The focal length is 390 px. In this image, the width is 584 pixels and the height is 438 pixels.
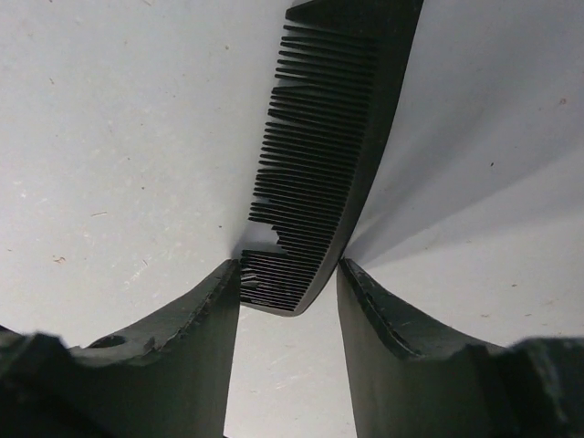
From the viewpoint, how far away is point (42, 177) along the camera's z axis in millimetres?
125

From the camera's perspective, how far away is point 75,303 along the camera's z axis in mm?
164

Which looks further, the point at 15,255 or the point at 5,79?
the point at 15,255

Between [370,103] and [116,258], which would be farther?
[116,258]

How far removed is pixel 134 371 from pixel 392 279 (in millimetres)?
121

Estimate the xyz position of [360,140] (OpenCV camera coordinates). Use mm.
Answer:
(20, -23, 116)

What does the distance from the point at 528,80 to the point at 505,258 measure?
68 mm

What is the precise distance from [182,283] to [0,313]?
8.5cm

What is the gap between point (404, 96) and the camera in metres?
0.109

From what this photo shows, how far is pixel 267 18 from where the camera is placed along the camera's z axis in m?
0.097

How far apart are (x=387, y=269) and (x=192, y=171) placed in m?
0.081

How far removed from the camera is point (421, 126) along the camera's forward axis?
115 millimetres

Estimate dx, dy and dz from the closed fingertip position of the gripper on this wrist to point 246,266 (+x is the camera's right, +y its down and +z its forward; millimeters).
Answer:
(-16, 0, 0)

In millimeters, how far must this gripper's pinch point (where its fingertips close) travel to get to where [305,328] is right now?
39

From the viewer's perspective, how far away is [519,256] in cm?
14.6

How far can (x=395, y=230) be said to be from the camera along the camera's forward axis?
0.139m

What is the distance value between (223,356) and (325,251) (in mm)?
54

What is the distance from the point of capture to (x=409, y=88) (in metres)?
0.108

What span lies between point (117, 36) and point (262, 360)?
14.9 cm

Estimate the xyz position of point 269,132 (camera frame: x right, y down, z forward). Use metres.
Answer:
(-0.007, -0.025, 0.116)

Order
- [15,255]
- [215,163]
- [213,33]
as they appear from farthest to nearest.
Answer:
[15,255]
[215,163]
[213,33]

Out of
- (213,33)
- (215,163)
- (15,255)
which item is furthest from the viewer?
(15,255)

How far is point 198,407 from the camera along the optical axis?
75mm

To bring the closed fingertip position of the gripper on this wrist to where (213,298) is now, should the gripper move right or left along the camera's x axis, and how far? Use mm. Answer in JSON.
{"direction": "left", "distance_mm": 19}

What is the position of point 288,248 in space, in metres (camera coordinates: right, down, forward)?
(-0.001, 0.011, 0.143)

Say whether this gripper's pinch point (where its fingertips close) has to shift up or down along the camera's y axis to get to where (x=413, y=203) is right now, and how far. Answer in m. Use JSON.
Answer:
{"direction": "up", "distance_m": 0.023}

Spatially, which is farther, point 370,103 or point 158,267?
point 158,267
